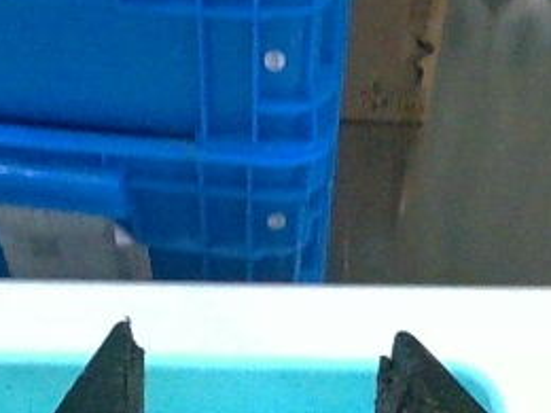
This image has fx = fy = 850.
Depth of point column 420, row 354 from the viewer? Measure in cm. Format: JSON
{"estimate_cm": 9.5}
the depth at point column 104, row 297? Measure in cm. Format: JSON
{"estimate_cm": 42.5}
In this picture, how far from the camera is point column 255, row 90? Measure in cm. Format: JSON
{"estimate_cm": 41.3}
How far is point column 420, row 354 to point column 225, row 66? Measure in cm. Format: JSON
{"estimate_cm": 32.9}
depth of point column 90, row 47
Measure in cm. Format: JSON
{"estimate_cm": 40.9}
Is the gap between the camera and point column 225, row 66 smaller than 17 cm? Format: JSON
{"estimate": false}
